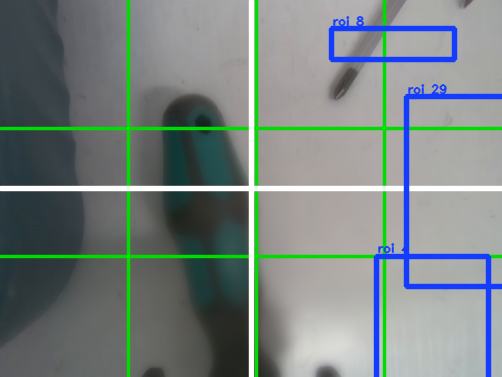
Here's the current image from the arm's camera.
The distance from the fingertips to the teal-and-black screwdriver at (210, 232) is 48 mm.
